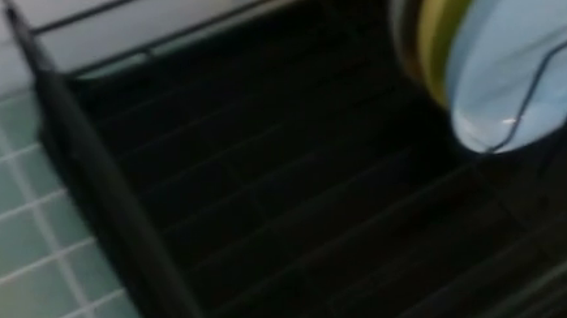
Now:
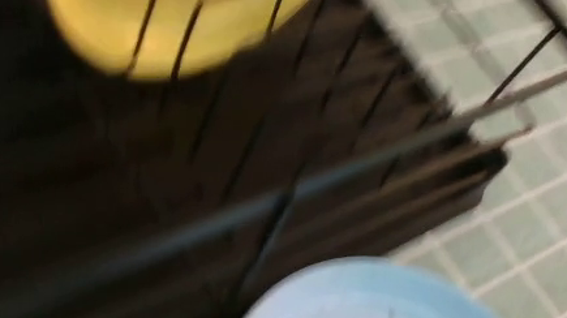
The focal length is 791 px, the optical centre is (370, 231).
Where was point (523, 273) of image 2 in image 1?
out of view
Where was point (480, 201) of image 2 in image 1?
out of view
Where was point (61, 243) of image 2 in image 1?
[443, 247]
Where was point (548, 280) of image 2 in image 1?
out of view
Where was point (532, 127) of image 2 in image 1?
out of view
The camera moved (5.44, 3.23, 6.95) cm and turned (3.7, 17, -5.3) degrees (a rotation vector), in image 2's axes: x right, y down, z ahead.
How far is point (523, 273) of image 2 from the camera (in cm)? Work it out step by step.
In image 1: out of view, so can't triangulate
Depth: about 52.1 cm
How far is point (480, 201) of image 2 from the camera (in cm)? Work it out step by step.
In image 1: out of view, so can't triangulate
Depth: about 54.1 cm
